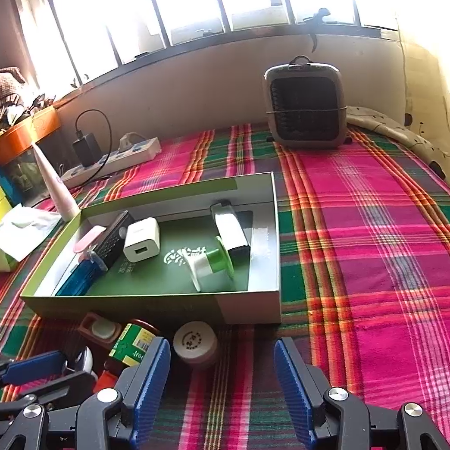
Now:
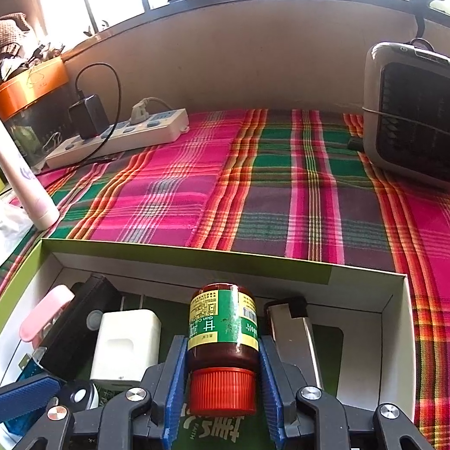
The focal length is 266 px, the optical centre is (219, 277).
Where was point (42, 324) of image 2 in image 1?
[88, 243]
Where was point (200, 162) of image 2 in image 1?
[172, 167]
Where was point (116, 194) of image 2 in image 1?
[120, 191]
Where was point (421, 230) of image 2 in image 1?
[308, 169]
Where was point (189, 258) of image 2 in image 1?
[168, 195]
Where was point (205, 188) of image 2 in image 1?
[176, 177]
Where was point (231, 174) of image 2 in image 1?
[191, 168]
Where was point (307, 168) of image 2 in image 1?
[237, 156]
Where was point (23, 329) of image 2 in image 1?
[76, 247]
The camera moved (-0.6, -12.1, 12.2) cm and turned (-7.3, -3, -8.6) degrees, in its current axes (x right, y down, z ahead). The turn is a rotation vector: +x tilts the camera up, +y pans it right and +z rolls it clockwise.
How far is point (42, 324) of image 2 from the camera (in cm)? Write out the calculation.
Same point in image 1: (88, 243)
Lens distortion: too large to triangulate
Depth ≈ 13.7 cm
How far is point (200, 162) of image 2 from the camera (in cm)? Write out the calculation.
Same point in image 1: (172, 167)
Lens distortion: too large to triangulate
Depth ≈ 26.3 cm
